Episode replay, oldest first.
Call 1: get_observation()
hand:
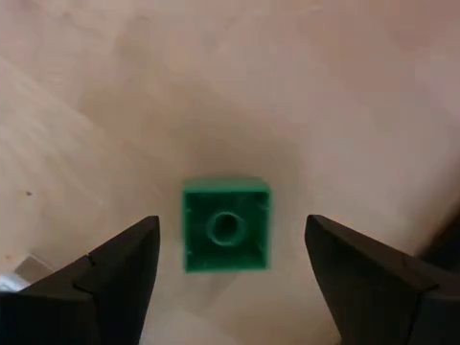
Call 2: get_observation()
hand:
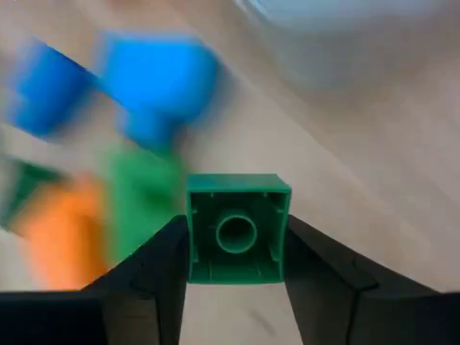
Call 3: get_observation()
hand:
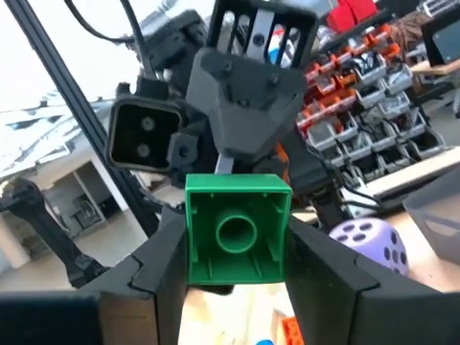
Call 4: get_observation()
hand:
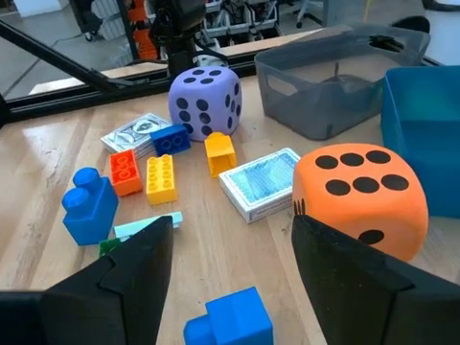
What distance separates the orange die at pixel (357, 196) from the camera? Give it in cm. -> 21.9
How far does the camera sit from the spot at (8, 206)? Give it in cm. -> 36.9
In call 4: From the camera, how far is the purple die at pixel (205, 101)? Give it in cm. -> 38.5
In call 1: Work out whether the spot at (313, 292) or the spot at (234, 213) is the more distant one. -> spot at (313, 292)
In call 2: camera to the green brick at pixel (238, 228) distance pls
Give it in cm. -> 10.7
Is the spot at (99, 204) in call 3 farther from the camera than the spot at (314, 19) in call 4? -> yes
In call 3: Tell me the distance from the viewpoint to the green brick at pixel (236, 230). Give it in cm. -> 11.0
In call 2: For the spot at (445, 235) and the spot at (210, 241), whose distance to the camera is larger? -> spot at (445, 235)
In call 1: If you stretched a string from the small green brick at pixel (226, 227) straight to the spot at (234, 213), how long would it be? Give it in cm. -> 0.7
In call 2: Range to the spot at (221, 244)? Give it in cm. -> 9.8
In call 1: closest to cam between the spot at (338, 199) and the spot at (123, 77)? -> spot at (123, 77)
